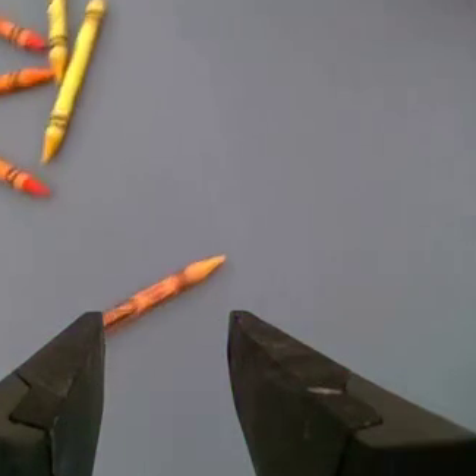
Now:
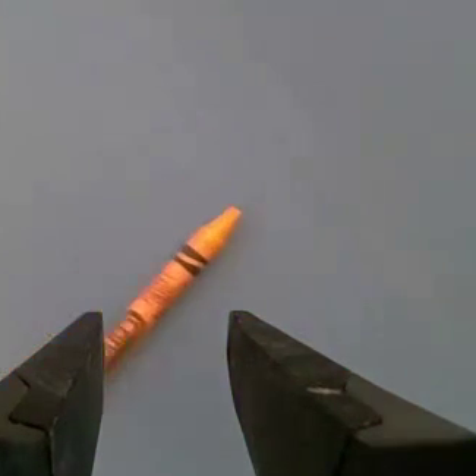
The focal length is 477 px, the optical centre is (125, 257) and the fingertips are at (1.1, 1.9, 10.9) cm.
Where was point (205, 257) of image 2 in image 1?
[192, 281]
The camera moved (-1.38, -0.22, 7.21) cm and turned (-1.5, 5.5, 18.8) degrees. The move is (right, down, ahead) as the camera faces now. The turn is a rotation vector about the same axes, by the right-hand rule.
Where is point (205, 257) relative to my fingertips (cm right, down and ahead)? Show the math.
Same point in image 1: (192, 281)
Lens distortion: small
Without the rotation = (192, 281) rotated by (1.5, -5.5, -18.8) degrees = (149, 253)
Parallax in x = 149 - 205 = -56 px
Pixels from centre = 149 - 125 = 24 px
Depth = (focal length * move right - pixels from centre * move ahead) / parallax = (477 * (-1.38) - 24 * 7.21) / (-56) = (-658.26 - 173.04) / (-56) = -831.3 / (-56) = 14.8 cm
Right of the camera = (x - centre x) * depth / focal length = (205 - 125) * 14.8 / 477 = 2.5 cm
Down from the camera = (y - centre y) * depth / focal length = (257 - 257) * 14.8 / 477 = 0.0 cm
Offset = (right, down, depth) - fingertips = (2.5, 0.0, 14.8) - (1.1, 1.9, 10.9) = (1.4, -1.9, 3.9) cm
Between the fingers? no
